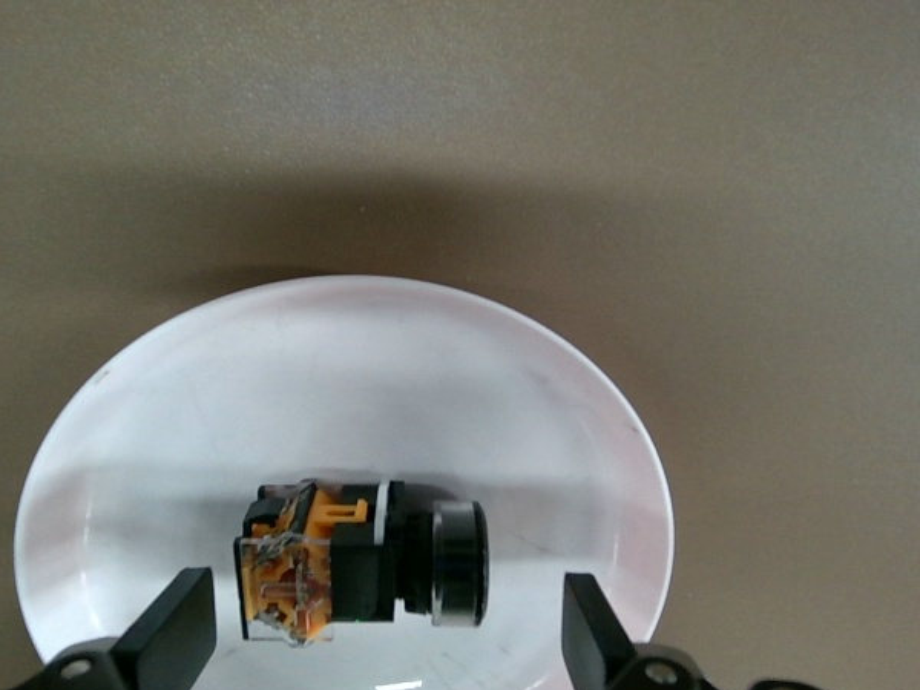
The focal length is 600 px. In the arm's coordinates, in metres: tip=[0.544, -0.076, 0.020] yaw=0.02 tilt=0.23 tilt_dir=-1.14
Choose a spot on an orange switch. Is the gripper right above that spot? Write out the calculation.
Orange switch: pixel (361, 557)
Spot straight below the gripper: (394, 586)
Offset right in the image ≈ -0.008 m
Offset up in the image ≈ 0.015 m
Image right, in the arm's axes = (cos(yaw), sin(yaw)) = (cos(0.02), sin(0.02)) = (1.000, 0.020)
Image up, in the arm's axes = (-sin(yaw), cos(yaw)) = (-0.020, 1.000)
Move = offset right × image right + offset up × image up = -0.008 × (1.000, 0.020) + 0.015 × (-0.020, 1.000) = (-0.008, 0.015) m
Goal = tip + move = (0.544, -0.076) + (-0.008, 0.015) = (0.536, -0.061) m
Distance to move = √((-0.008)² + 0.015²) = 0.017 m
Lined up (within 0.02 m)? 0.017 < 0.02, so yes
